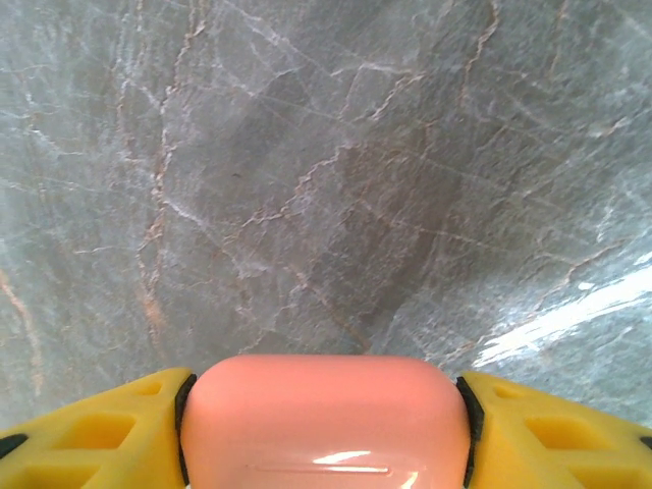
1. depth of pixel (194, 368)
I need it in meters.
I'd estimate 0.187 m.
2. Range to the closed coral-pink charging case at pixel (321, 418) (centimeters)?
Around 7.1 cm.
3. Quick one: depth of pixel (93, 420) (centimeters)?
Estimated at 6.9 cm.
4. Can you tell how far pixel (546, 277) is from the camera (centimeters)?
Roughly 10.2 cm from the viewpoint.
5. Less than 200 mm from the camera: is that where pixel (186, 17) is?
yes
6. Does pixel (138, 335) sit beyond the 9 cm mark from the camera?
yes
